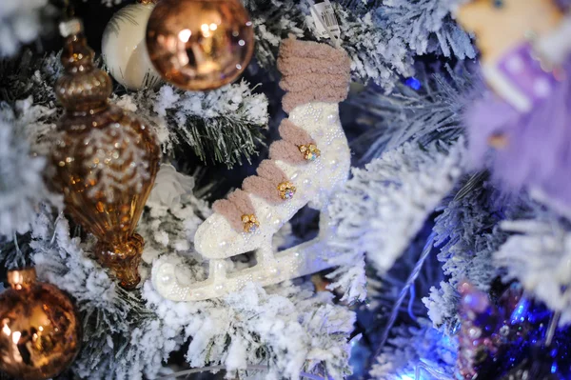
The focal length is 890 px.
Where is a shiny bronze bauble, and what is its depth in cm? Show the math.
Position in the image: (101, 159)
Edges: (72, 20), (129, 287)
Size in the image = √((129 − 72)² + (287 − 20)²) = 273 px
Actual size ≈ 13.2 cm
Depth = focal length × actual size ÷ size in the image = 890 × 13.2 ÷ 273 = 43.0 cm
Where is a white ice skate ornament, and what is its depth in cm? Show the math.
Position in the image: (278, 184)
Edges: (217, 296), (346, 56)
Size in the image = √((346 − 217)² + (296 − 56)²) = 272 px
Actual size ≈ 15.4 cm
Depth = focal length × actual size ÷ size in the image = 890 × 15.4 ÷ 272 = 50.4 cm
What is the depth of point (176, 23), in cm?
40.9
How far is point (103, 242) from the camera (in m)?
0.470
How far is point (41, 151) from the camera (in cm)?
42.3
